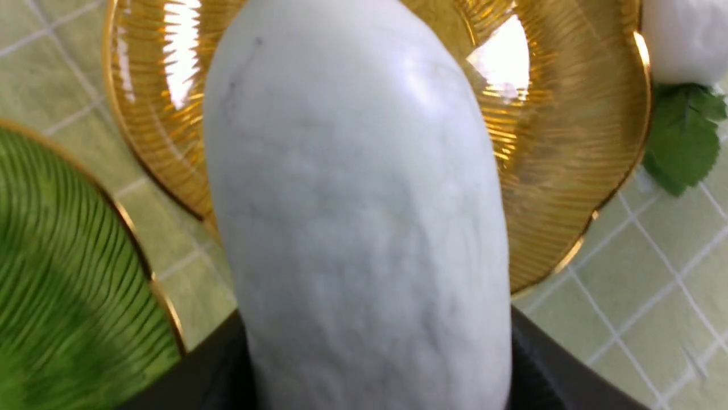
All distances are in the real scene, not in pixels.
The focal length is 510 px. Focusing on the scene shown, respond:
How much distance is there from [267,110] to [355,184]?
17 millimetres

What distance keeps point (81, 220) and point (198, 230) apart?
0.048 meters

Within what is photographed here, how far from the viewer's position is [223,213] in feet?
0.265

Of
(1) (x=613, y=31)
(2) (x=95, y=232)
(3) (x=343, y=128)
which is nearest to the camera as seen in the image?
(3) (x=343, y=128)

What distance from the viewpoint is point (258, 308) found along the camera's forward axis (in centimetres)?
8.0

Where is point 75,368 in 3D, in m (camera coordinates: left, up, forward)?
(0.120, -0.065, 0.214)

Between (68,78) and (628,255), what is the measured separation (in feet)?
0.965

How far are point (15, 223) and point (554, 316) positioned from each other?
0.253 m

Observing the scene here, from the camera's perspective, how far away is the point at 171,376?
0.271 ft

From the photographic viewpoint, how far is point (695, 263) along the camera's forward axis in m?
0.290

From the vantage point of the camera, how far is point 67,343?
21.6 cm

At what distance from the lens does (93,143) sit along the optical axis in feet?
0.766

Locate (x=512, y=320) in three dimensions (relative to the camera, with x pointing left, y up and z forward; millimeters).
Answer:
(-29, -22, 102)

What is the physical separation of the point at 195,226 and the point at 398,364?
184mm

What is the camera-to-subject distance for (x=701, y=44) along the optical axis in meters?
0.266

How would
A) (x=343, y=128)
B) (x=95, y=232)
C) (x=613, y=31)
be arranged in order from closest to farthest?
(x=343, y=128) < (x=95, y=232) < (x=613, y=31)

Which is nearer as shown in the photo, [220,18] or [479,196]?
[479,196]

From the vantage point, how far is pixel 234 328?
0.099 m

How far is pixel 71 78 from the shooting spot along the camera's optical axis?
235 millimetres

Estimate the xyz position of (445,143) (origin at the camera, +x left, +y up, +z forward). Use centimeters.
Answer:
(-1.2, 1.0, 7.6)

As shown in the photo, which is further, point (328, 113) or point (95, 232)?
point (95, 232)
